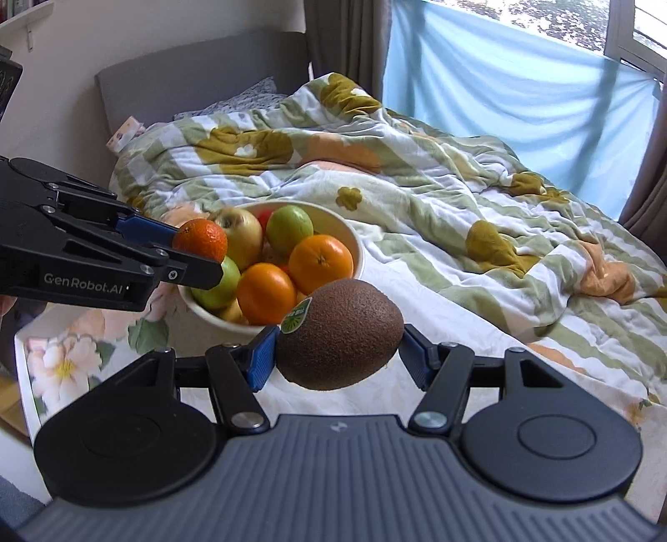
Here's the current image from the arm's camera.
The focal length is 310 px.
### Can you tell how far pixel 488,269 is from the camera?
The camera is 57.8 centimetres from pixel 488,269.

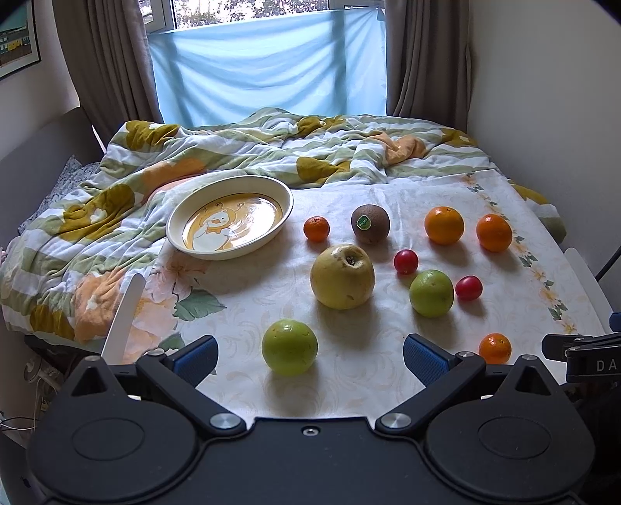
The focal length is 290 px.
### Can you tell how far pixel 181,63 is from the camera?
The camera is 115.8 centimetres from pixel 181,63.

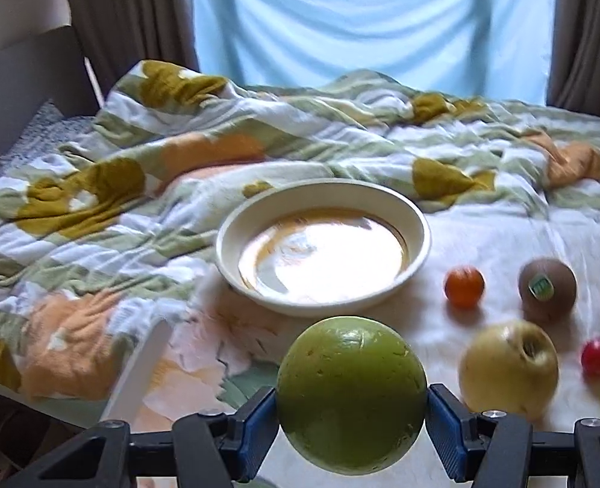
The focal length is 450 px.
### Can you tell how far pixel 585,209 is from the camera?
The camera is 79.0 centimetres from pixel 585,209.

